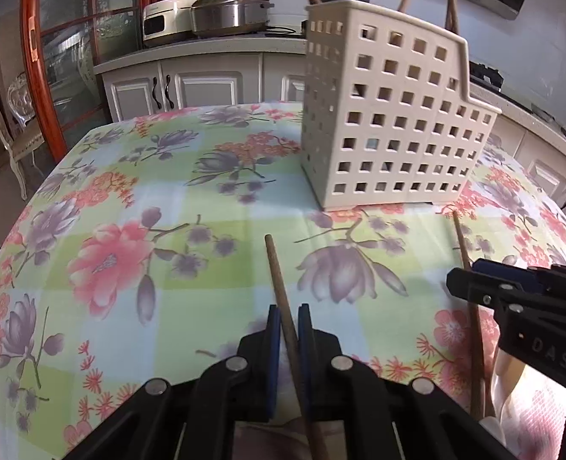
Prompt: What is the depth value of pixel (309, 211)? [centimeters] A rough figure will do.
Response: 20 cm.

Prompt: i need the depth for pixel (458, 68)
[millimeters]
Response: Close to 118 mm.

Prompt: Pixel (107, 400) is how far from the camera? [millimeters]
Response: The depth is 94 mm.

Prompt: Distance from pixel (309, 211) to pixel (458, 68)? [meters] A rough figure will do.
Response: Around 0.15 m.

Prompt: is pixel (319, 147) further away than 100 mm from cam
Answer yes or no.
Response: yes

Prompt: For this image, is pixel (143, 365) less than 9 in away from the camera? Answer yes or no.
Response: yes

